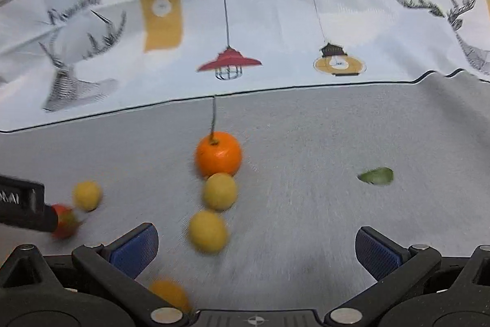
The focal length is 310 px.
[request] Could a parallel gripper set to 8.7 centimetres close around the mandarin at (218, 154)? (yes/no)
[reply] yes
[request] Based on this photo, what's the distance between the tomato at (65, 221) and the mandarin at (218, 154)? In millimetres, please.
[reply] Approximately 141 millimetres.
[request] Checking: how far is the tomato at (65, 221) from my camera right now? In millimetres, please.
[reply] About 211 millimetres.
